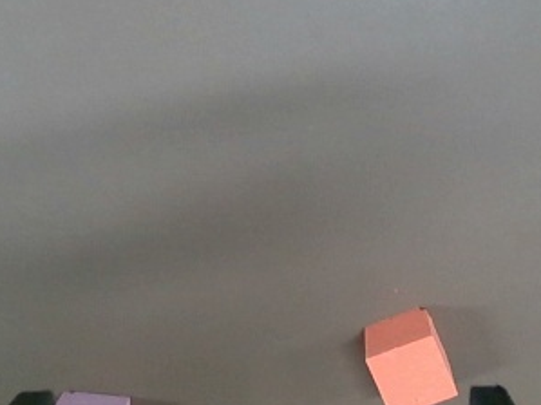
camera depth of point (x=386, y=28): 56.4 centimeters
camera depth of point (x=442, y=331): 63.6 centimeters
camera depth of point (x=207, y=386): 67.2 centimeters
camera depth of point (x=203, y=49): 58.3 centimeters
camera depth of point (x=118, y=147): 61.4 centimeters
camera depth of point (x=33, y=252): 64.9 centimeters
